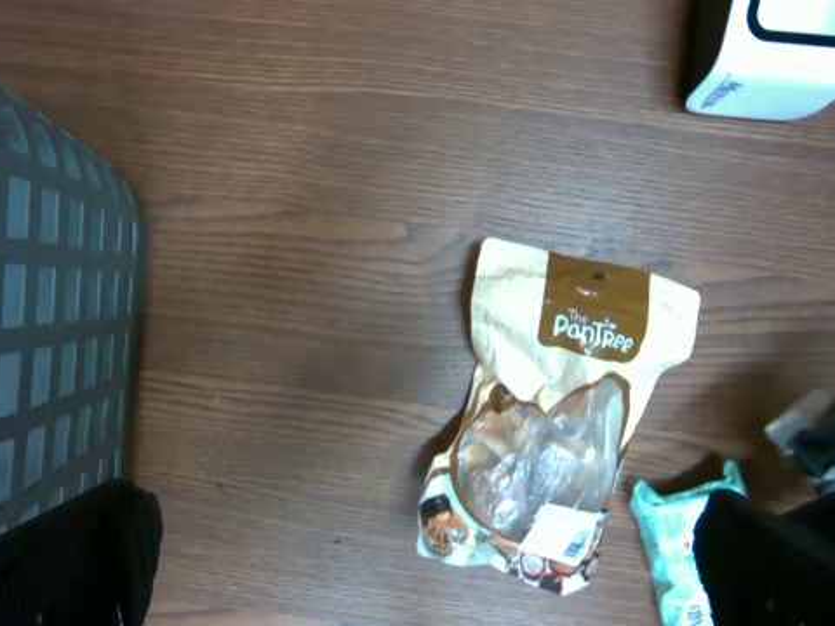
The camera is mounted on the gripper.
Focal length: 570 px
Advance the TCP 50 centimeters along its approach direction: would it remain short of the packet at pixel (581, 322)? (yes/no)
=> No.
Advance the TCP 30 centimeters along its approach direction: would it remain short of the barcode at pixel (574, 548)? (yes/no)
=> No.
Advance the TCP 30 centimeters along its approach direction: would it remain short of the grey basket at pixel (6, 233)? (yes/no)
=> No.
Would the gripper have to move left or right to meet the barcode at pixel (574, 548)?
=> right
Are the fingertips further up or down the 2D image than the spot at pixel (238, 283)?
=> Down.
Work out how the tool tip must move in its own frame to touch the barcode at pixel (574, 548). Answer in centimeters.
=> right: 10.3, then down: 23.1, then forward: 19.5
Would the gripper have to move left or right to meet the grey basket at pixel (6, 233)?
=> left
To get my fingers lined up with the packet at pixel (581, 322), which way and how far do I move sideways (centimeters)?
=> right: 10.0
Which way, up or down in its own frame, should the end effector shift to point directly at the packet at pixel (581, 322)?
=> down
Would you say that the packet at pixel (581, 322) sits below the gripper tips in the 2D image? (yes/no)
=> No.
